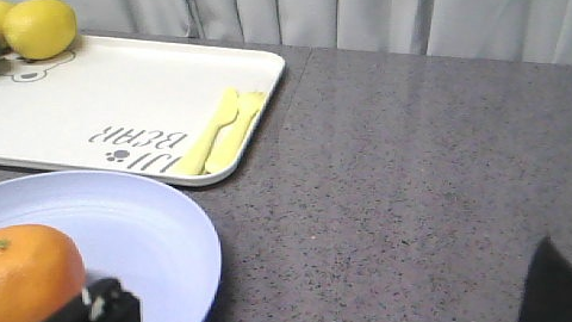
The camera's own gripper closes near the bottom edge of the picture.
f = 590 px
Query: distance from camera to the plate at <140, 233>? Roughly is fine. Tell me briefly.
Result: The camera is 423 millimeters from the plate at <140, 233>.
Query: Relative to the hand, does the plate at <140, 233> fall on the left or right? Tell me briefly.
Result: Left for the plate at <140, 233>.
Query: Ignoring left-right and up-down, how far ahead of the fingers along the gripper's axis is the orange at <14, 274>? Roughly is fine. Tell me briefly.
Result: 173 millimeters ahead.
